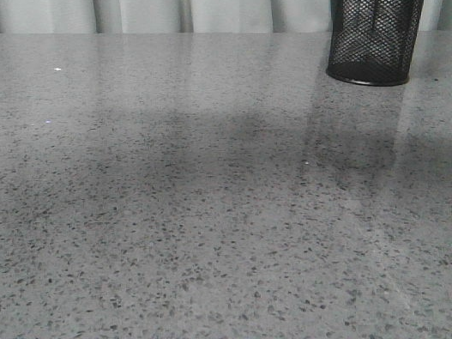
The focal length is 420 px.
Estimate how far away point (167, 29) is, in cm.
67.7
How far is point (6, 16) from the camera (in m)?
0.71
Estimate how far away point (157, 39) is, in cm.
68.0
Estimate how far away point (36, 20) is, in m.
0.70
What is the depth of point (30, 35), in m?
0.71
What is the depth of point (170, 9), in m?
0.67
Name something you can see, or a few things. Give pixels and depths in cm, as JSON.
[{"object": "black mesh pen bucket", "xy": [376, 47], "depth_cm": 40.9}]
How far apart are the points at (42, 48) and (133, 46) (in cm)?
16.4
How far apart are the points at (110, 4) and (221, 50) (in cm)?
20.0
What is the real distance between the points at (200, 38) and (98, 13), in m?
0.18
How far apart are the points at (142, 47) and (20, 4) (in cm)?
21.6
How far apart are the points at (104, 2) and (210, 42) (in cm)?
19.1
